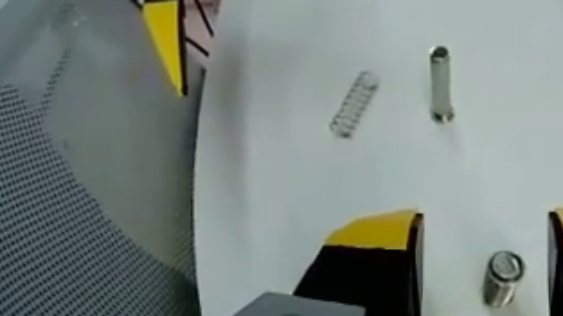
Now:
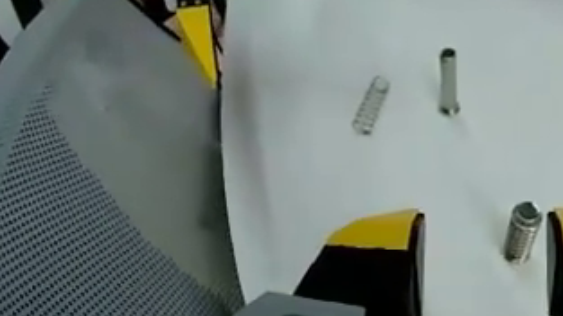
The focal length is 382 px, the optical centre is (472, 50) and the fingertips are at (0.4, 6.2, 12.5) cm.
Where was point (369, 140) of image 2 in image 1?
[349, 143]
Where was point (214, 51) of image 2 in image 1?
[183, 48]
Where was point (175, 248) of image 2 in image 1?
[152, 239]
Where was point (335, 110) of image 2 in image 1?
[318, 107]
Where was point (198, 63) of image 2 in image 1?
[161, 61]
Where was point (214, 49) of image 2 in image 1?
[183, 46]
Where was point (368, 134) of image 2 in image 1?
[348, 136]
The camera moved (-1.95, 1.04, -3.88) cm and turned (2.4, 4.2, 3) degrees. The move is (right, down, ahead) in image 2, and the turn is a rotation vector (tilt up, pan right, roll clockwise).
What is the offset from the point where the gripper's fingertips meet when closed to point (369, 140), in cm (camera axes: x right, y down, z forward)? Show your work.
In image 1: (349, 143)
Lens distortion: small
Corrected for the turn = (349, 143) rotated by (-2.4, -4.2, -3) degrees = (321, 170)
Disparity in x = 321 - 369 = -48 px
Pixels from centre = 321 - 472 = -151 px
Depth = (focal length * move right - pixels from centre * move ahead) / disparity = (382 * (-1.95) - (-151) * (-3.88)) / (-48) = (-744.9 - 585.88) / (-48) = -1330.78 / (-48) = 27.7 cm
Right of the camera: about -7.8 cm
Down from the camera: about 6.9 cm
Offset = (right, down, depth) - fingertips = (-7.8, 6.9, 27.7) - (0.4, 6.2, 12.5) = (-8.2, 0.7, 15.2) cm
If I closed now, would that point be between the fingertips? no
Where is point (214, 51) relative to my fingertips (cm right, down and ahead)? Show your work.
In image 1: (183, 48)
Lens distortion: too large to triangulate
Estimated depth: about 17.3 cm
Right of the camera: about -14.0 cm
Down from the camera: about 0.0 cm
Offset = (right, down, depth) - fingertips = (-14.0, 0.0, 17.3) - (0.4, 6.2, 12.5) = (-14.4, -6.2, 4.8) cm
If I closed now, would that point be between the fingertips? no
